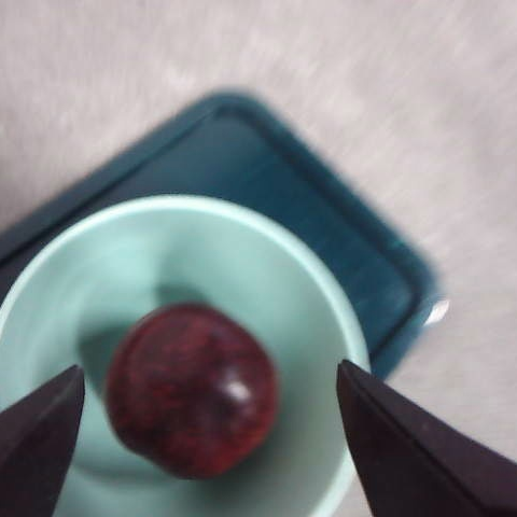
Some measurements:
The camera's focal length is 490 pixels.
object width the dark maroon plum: 0.06 meters
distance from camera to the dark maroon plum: 0.15 meters
